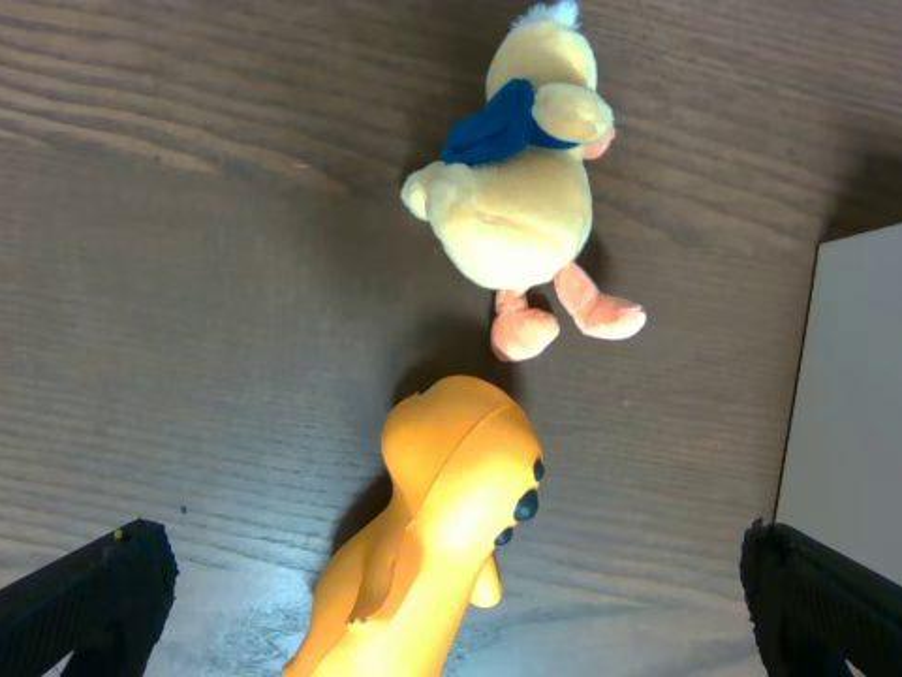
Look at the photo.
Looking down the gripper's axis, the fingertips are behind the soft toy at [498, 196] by 16.5 cm.
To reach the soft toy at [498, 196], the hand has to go right.
